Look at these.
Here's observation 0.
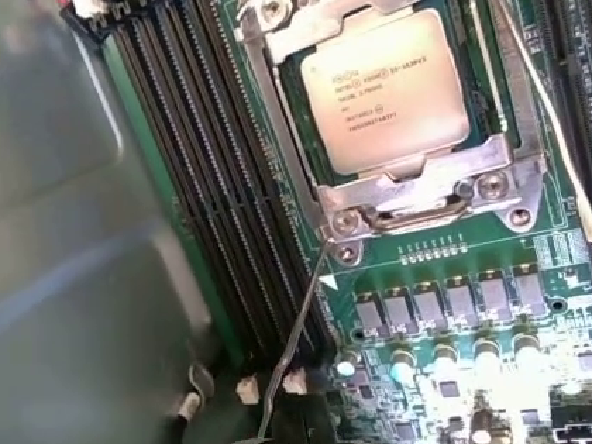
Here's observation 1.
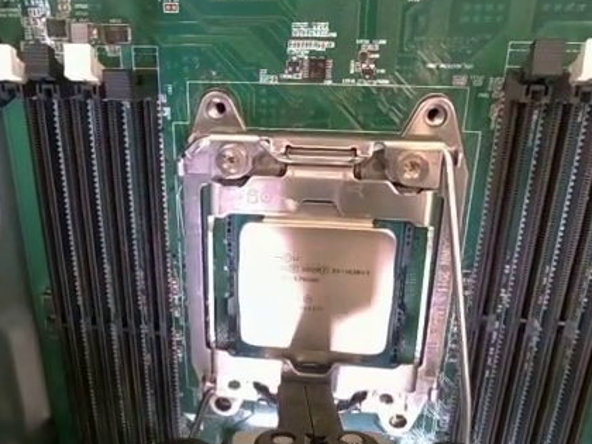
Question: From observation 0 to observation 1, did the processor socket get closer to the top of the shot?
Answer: no

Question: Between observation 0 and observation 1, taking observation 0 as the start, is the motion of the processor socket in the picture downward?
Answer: yes

